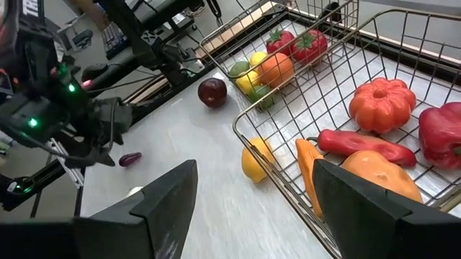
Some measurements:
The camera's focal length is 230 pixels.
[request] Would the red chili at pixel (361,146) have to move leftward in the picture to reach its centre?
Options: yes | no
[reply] yes
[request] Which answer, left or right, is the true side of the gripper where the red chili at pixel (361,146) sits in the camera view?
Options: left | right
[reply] right
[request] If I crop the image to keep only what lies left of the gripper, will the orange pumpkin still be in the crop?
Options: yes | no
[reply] no
